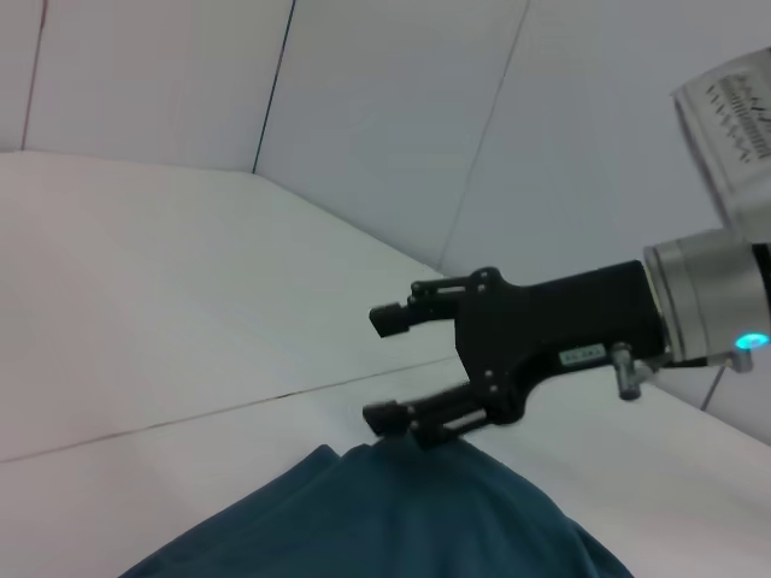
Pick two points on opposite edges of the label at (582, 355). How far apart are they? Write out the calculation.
Actual size: about 2.4 cm
Opposite edges: (560, 360), (605, 351)
Apparent size = sqrt((605 - 560)^2 + (360 - 351)^2) = 46 px
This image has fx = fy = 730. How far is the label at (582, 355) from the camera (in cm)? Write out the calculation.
Depth = focal length * actual size / apparent size = 730 * 2.4 / 46 = 38.1 cm
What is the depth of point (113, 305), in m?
0.614
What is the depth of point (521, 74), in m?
0.955
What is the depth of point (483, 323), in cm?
42.8
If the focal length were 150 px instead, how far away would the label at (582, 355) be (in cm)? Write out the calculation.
Depth = focal length * actual size / apparent size = 150 * 2.4 / 46 = 7.8 cm
